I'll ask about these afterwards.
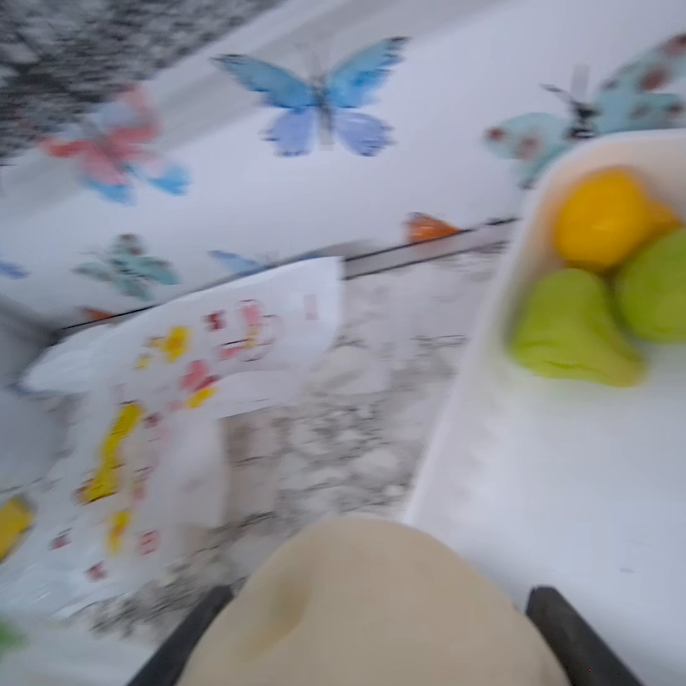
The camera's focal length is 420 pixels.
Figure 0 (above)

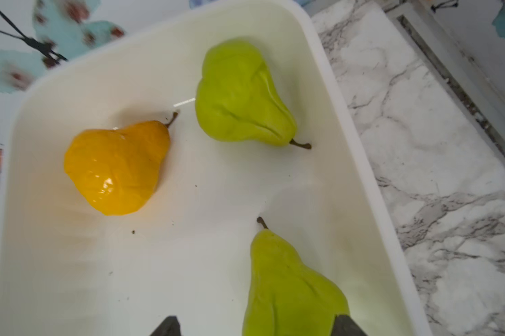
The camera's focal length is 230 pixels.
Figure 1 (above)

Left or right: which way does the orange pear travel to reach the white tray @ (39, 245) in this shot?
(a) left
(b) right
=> (a) left
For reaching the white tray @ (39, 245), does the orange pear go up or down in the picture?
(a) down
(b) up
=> (a) down
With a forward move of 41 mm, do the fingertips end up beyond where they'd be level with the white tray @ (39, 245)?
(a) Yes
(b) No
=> (b) No
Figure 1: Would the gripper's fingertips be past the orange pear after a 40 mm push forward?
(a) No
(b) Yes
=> (a) No
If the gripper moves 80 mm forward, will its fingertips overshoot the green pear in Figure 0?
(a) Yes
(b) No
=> (b) No
